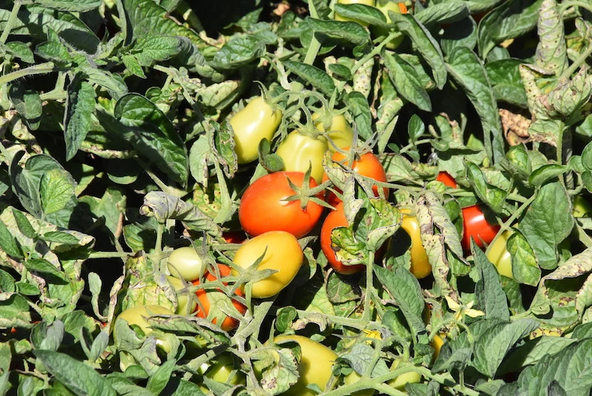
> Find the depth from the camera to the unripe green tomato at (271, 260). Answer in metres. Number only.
0.750
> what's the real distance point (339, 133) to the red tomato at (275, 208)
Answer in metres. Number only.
0.099
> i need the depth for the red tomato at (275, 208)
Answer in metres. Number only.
0.777
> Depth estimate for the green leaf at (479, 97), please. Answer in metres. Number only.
0.884
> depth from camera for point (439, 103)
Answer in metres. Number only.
0.939
